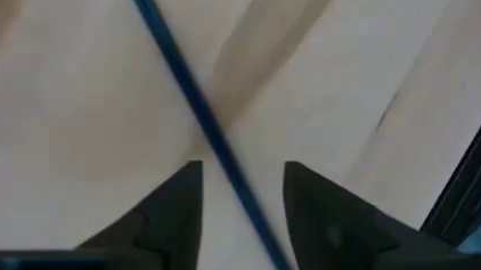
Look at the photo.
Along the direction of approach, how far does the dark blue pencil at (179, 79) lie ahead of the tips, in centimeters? 5.7
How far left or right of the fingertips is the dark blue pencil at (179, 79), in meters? 0.026 left
